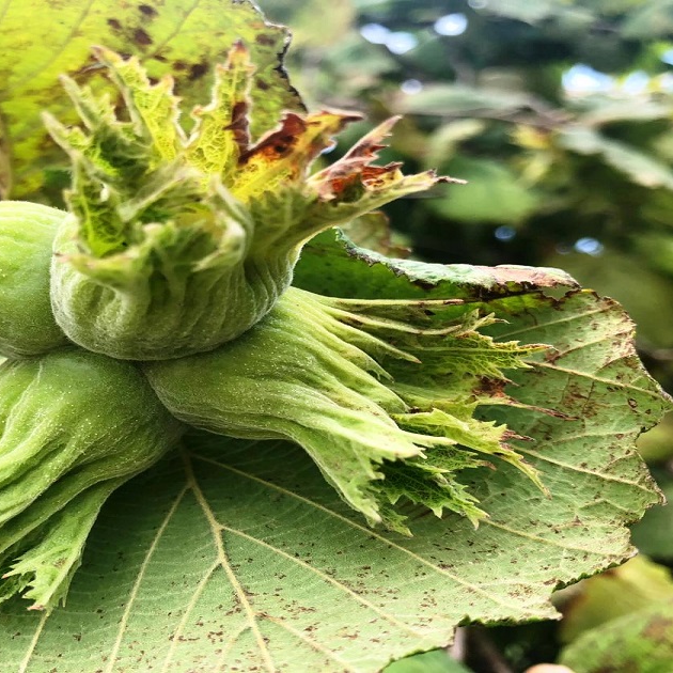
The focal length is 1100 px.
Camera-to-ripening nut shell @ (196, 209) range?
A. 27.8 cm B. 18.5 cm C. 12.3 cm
C.
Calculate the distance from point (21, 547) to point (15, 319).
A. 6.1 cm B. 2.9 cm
B.
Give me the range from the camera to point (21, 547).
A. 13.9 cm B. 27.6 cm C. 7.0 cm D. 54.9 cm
A.
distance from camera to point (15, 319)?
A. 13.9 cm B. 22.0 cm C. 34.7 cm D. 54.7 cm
A.
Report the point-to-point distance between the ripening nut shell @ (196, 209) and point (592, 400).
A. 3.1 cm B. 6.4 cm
B.
